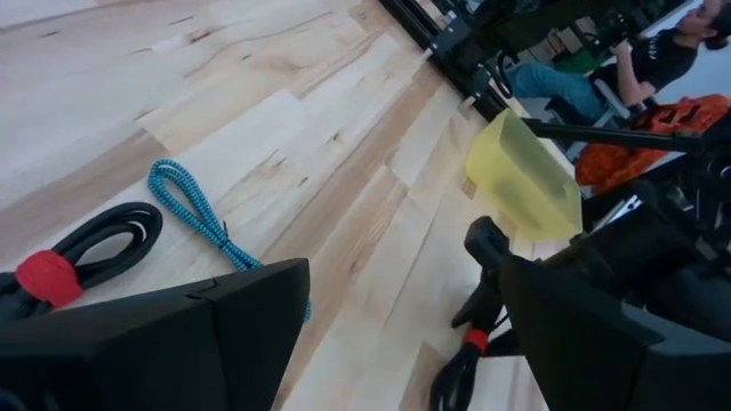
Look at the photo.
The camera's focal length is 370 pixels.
i need the depth for point column 484, row 55
[centimeters]
About 60.6 centimetres.
How far is point column 476, row 166 from where the picture was taken (centimeters)?
About 52.2 centimetres.
Which is at less depth: point column 409, row 135 or point column 19, row 57?
Point column 19, row 57.
